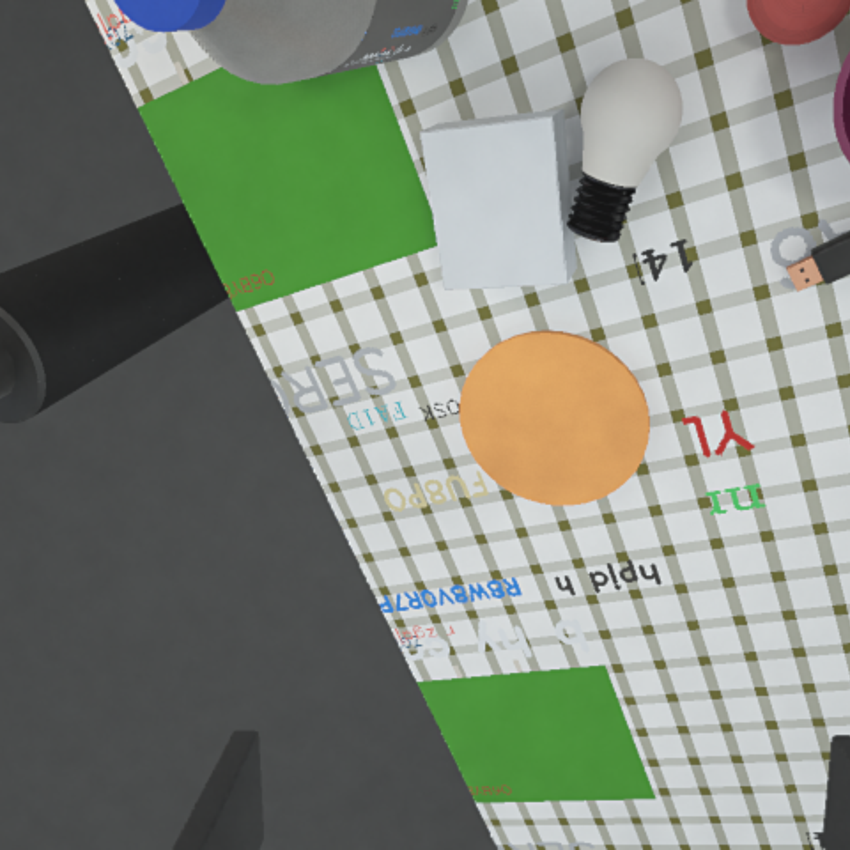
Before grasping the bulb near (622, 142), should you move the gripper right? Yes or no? Yes
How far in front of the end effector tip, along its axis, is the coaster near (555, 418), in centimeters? Around 32.5 cm
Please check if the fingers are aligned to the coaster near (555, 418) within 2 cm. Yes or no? No
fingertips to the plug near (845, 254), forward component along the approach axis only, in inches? Around 10.2 in
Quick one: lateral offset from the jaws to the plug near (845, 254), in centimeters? Right: 15.1 cm
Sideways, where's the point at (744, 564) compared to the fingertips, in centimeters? Right: 13.7 cm
